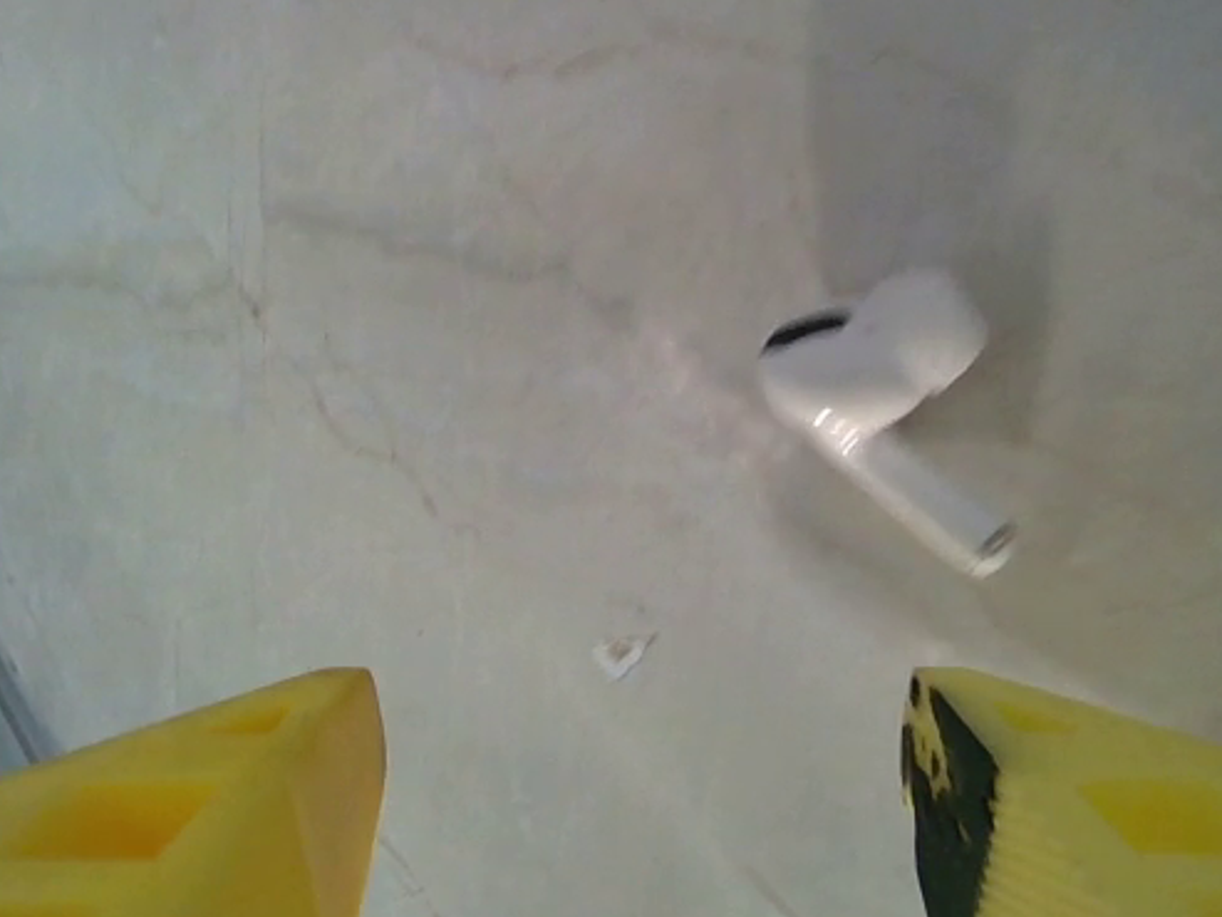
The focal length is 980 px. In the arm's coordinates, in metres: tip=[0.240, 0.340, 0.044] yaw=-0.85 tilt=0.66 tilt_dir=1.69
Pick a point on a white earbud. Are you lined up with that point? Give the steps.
White earbud: pixel (843, 372)
Where the gripper would land if it went straight down: (782, 612)
Offset right in the image: about 0.009 m
Offset up in the image: about 0.030 m
Image right, in the arm's axes = (cos(yaw), sin(yaw)) = (cos(-0.85), sin(-0.85)) = (0.660, -0.751)
Image up, in the arm's axes = (-sin(yaw), cos(yaw)) = (0.751, 0.660)
Move = offset right * image right + offset up * image up = 0.009 * (0.660, -0.751) + 0.030 * (0.751, 0.660) = (0.028, 0.013) m
Target = tip + move = (0.240, 0.340) + (0.028, 0.013) = (0.268, 0.353) m
Distance to move = sqrt(0.028^2 + 0.013^2) = 0.031 m
Lined up (within 0.02 m)? 0.031 >= 0.02, so no
